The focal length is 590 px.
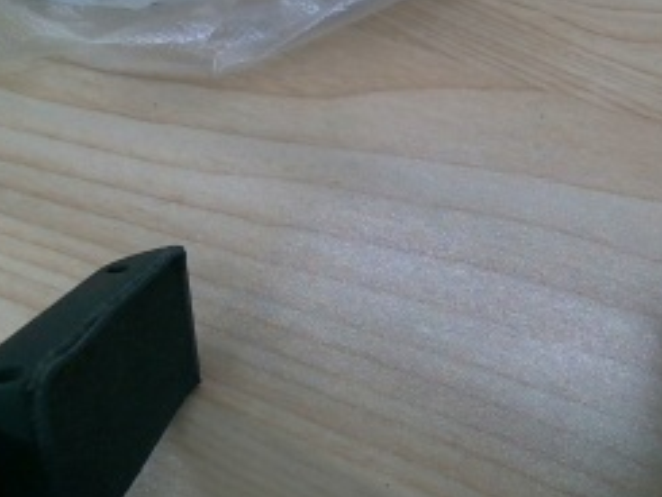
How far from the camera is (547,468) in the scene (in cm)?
12.0

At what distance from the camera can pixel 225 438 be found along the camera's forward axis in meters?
0.136

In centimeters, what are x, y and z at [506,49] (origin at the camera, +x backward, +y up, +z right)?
(-16.3, 5.7, 5.1)

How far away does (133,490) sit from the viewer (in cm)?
12.8

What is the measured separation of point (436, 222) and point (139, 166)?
8.4 cm

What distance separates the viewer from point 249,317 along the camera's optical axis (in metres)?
0.146

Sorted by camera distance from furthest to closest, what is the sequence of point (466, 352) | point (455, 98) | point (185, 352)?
point (455, 98) > point (466, 352) > point (185, 352)

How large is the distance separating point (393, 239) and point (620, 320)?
0.057 meters

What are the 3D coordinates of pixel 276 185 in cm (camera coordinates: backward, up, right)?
(-15.9, 1.7, -1.4)

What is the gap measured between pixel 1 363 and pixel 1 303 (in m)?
0.097

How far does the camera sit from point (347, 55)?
172mm

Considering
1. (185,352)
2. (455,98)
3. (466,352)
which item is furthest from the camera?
(455,98)

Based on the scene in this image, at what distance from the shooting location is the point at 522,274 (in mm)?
136

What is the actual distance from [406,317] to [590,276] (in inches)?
1.75

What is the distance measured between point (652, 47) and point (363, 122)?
0.085m

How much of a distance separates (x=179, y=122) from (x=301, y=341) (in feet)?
0.248

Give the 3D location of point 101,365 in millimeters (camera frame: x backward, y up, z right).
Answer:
(-81, -15, -30)

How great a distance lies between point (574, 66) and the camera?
0.512 ft

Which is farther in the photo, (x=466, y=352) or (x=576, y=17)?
(x=576, y=17)

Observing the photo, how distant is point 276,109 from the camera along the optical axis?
0.169 m

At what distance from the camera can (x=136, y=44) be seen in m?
0.174

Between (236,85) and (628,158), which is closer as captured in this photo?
(628,158)

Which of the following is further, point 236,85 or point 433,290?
point 236,85
